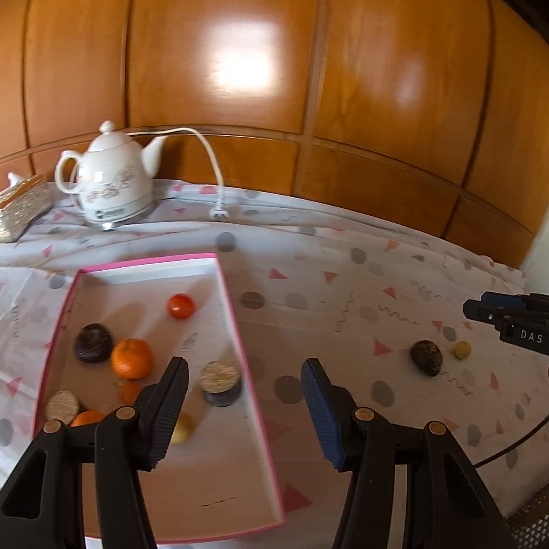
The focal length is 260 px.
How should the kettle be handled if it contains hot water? It should be lifted by its handle and kept upright to avoid spilling hot water.
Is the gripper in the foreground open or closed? It is open.
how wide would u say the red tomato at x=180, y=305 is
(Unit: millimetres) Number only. 30
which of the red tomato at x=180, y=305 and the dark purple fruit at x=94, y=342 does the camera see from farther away red tomato
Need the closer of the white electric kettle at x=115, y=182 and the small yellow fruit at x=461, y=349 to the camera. small yellow fruit
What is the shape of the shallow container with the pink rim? Rectangular
